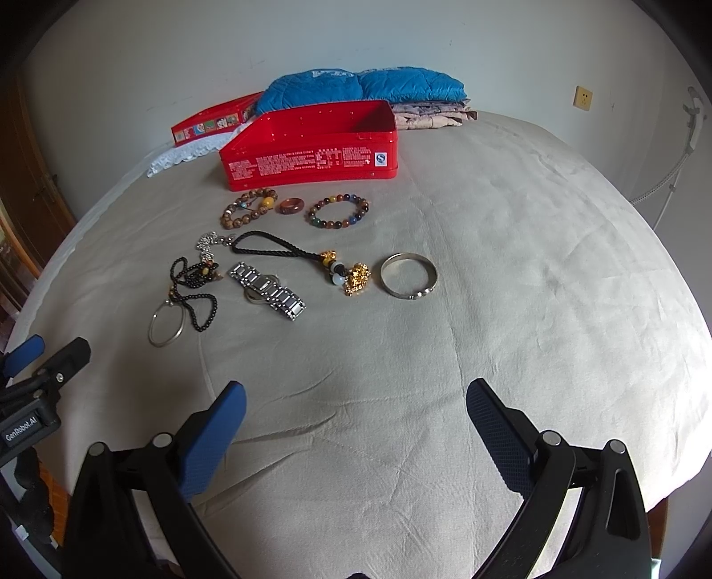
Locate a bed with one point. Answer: (511, 232)
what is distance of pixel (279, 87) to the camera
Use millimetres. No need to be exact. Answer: 483 mm
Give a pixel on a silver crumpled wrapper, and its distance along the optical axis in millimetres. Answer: silver crumpled wrapper not found
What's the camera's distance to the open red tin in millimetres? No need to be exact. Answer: 314 mm
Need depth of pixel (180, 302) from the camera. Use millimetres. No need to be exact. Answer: 227 mm
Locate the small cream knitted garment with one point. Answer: can't see any small cream knitted garment
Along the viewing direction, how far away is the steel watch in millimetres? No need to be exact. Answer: 217 mm
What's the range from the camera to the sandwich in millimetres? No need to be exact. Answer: not in frame
